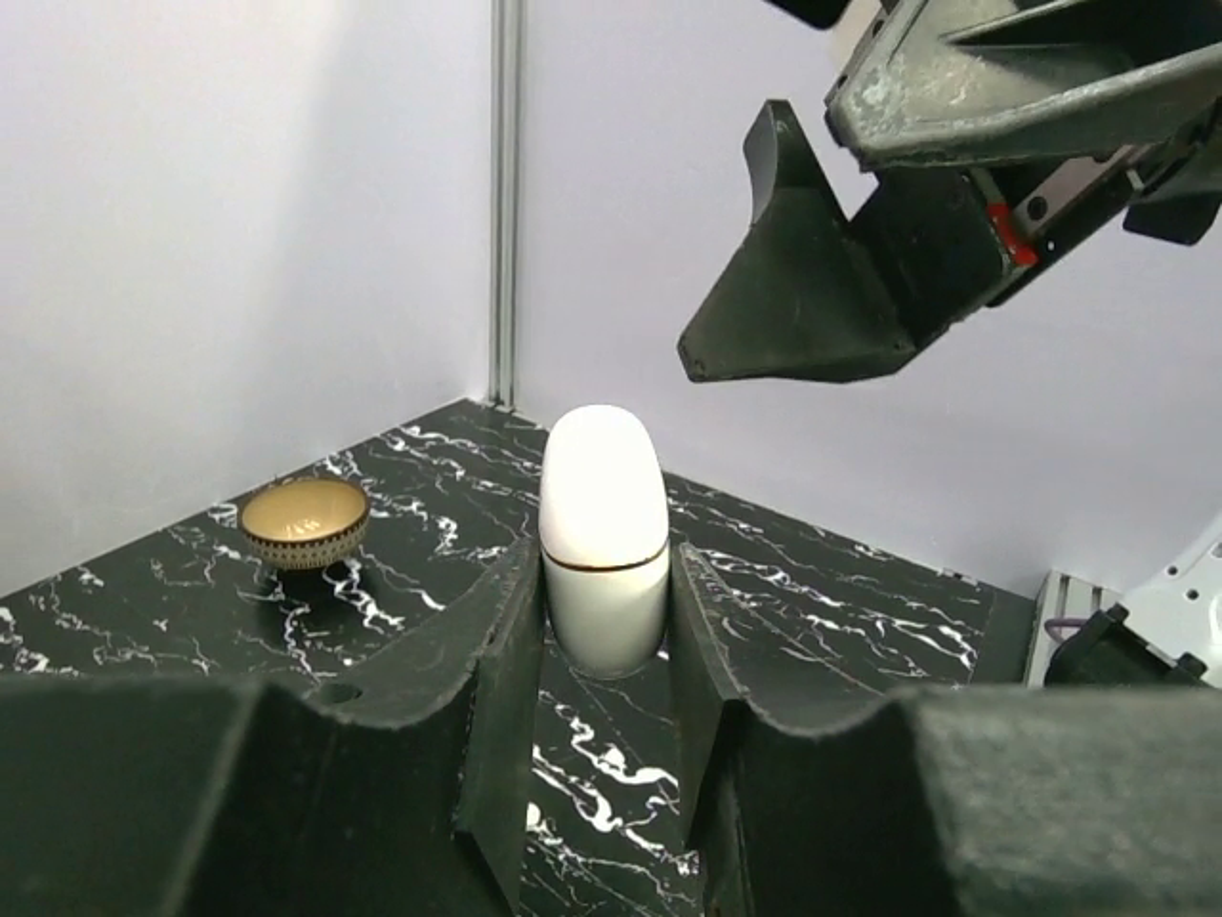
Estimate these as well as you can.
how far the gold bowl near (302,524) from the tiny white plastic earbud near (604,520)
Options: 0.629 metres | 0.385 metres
0.629 metres
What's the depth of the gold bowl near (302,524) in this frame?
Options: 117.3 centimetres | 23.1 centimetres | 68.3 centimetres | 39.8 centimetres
68.3 centimetres
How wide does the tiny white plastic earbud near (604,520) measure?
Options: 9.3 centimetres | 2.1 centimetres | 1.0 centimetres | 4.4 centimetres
2.1 centimetres
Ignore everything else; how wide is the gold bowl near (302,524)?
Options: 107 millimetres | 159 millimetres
107 millimetres
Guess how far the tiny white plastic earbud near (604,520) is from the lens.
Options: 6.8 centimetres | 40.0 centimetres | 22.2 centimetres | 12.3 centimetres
12.3 centimetres
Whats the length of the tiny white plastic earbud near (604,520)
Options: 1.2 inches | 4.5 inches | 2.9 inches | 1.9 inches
1.9 inches
